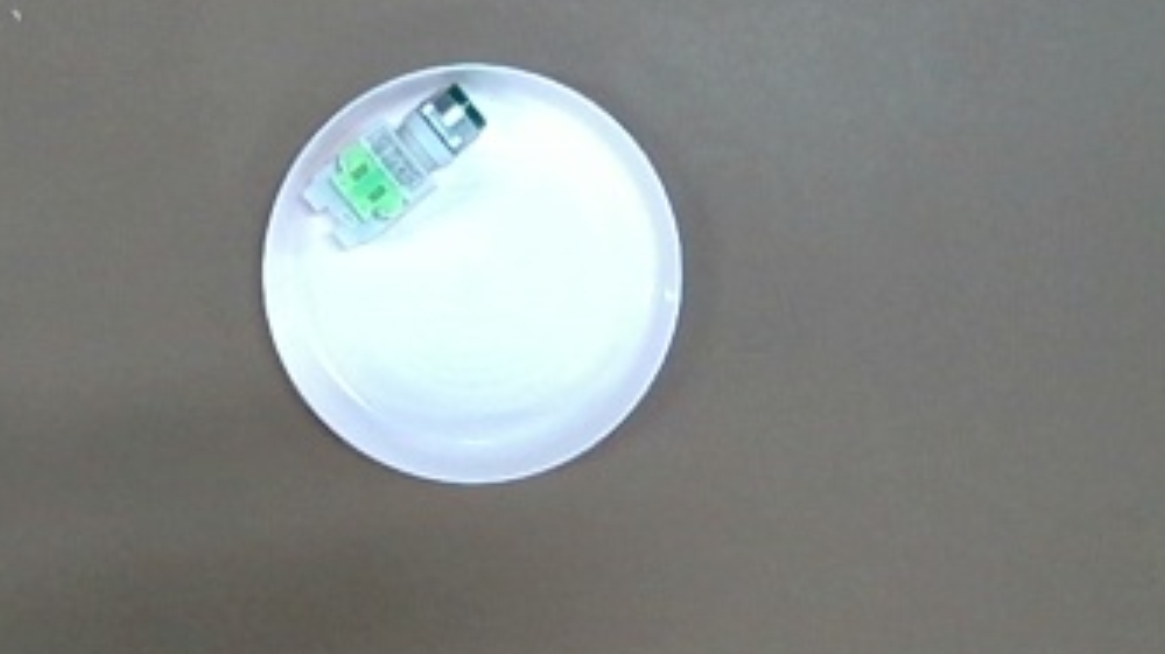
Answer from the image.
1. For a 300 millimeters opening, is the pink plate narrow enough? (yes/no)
Yes
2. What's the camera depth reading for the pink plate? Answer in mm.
612 millimeters
